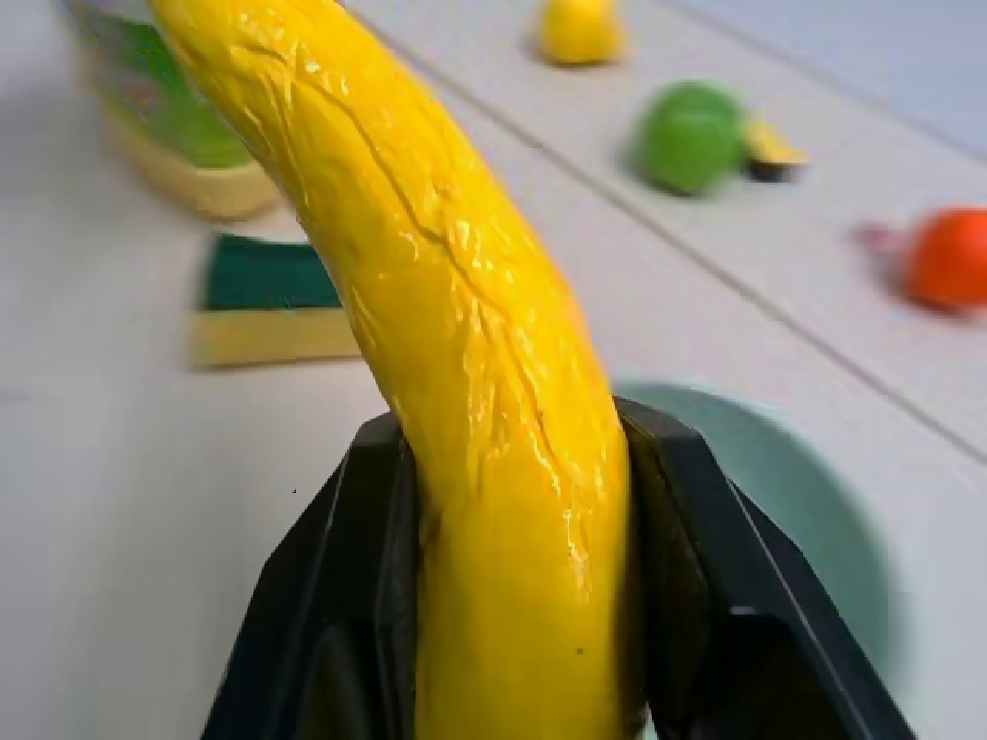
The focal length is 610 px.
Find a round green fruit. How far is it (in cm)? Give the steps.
Location: (690, 145)
Edge pixels: (644, 126), (744, 151)
Apparent size = √((744 - 644)² + (151 - 126)²) = 103 px
True size ≈ 5.8 cm
Depth = focal length · true size / apparent size = 610 · 5.8 / 103 = 34.3 cm
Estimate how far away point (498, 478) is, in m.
0.07
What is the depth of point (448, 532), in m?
0.07
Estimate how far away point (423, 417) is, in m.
0.07
